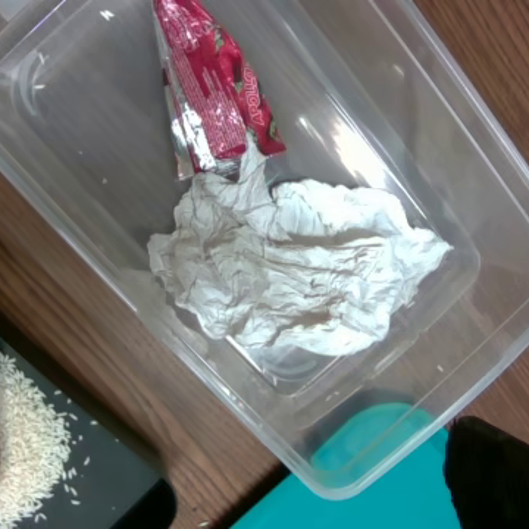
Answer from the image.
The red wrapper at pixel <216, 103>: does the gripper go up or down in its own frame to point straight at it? up
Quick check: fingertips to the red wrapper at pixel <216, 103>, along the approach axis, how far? 8.4 in
